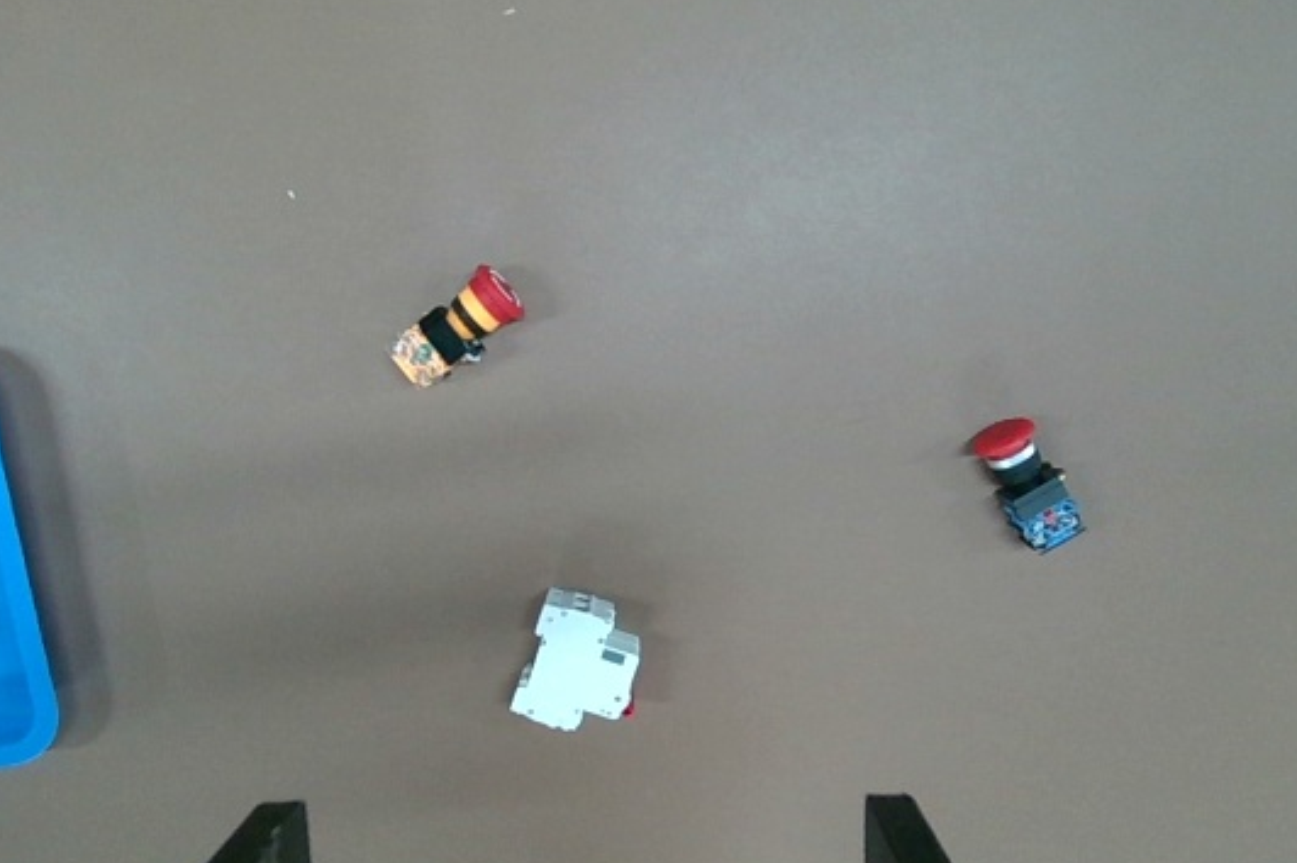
Width-wise, the white circuit breaker comes in at 6 centimeters.
At full length, the white circuit breaker measures close to 8 centimeters.
